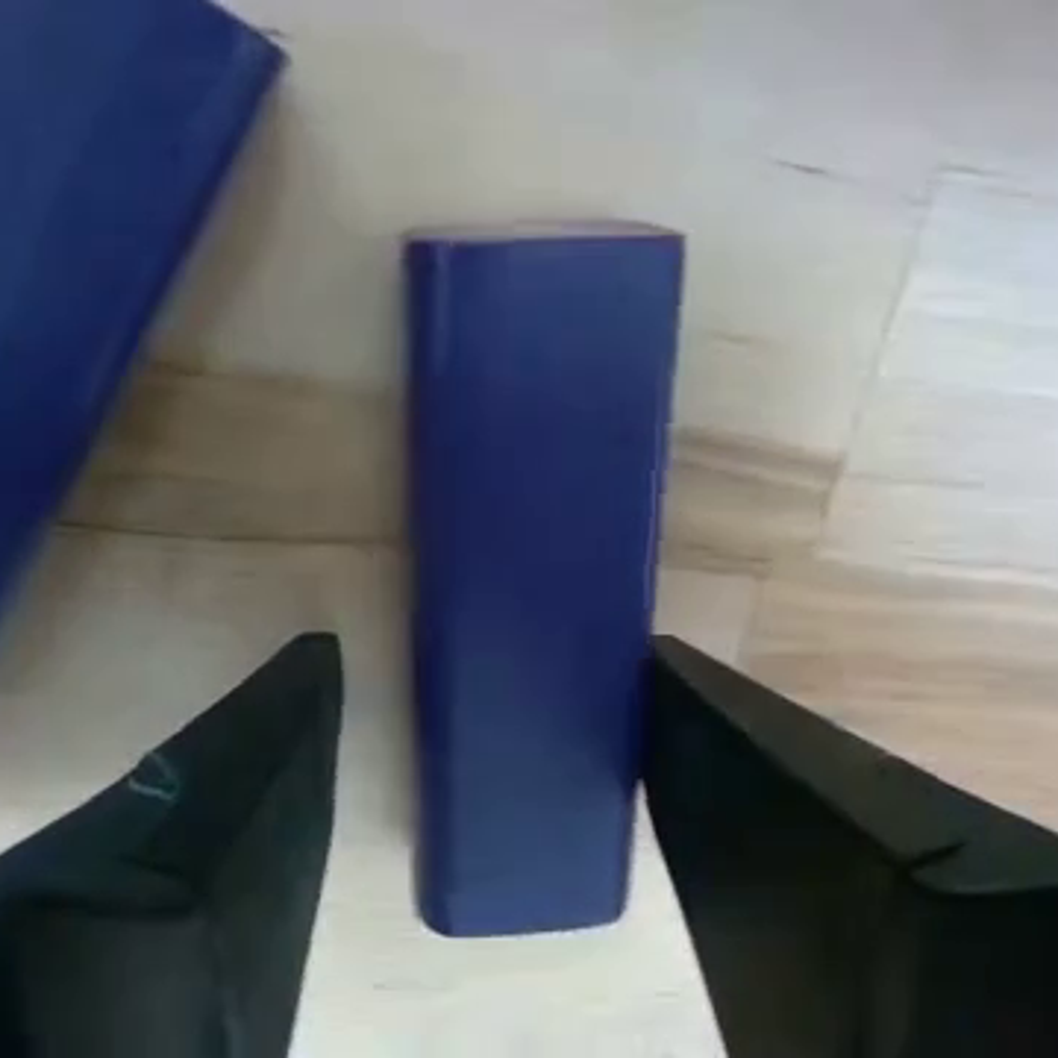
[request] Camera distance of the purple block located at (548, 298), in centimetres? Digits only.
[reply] 8.2
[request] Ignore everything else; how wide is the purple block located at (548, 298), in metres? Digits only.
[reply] 0.023
